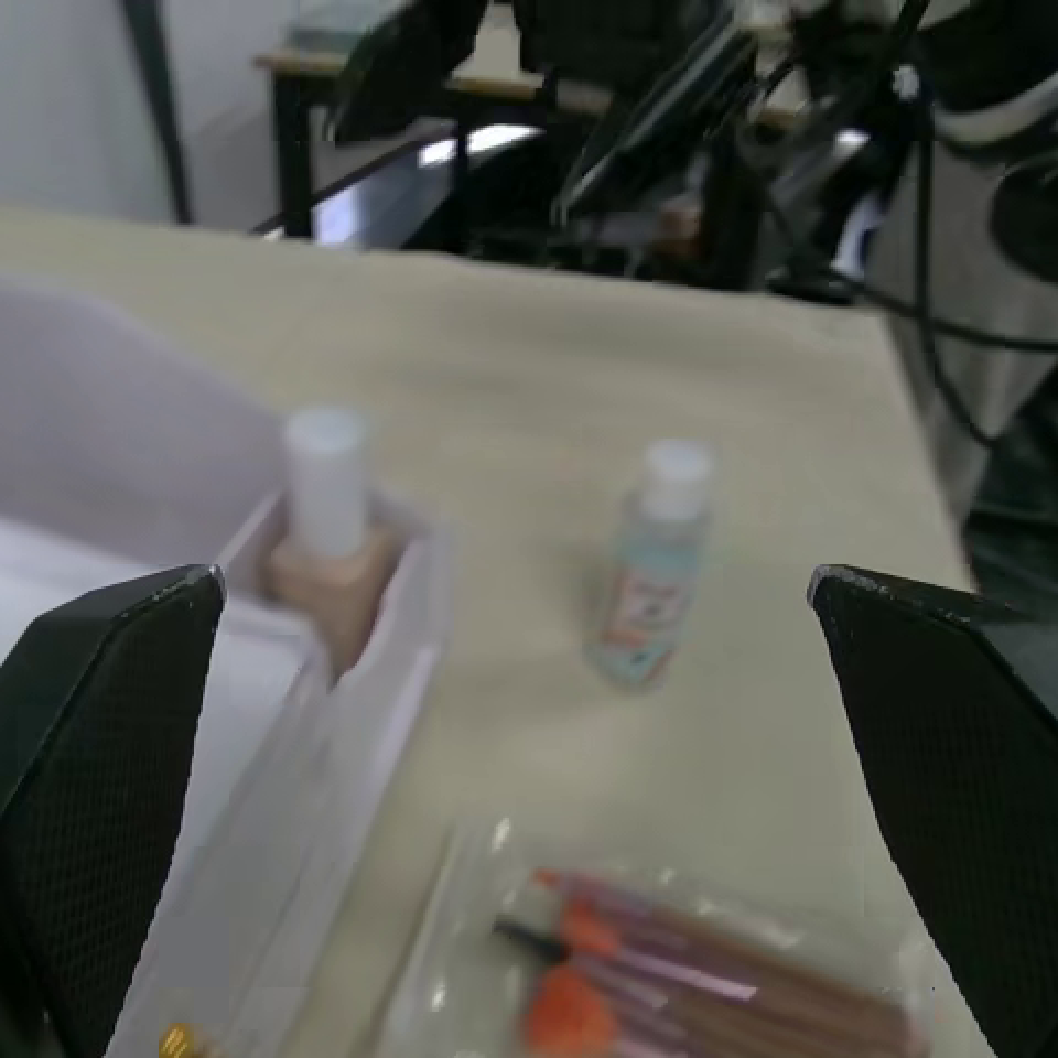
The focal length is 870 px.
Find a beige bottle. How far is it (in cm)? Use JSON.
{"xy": [331, 567], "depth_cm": 28.3}
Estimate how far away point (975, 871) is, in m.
0.070
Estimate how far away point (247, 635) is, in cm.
19.8
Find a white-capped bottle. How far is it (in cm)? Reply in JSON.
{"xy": [657, 549], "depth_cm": 30.4}
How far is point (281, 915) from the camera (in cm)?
20.2
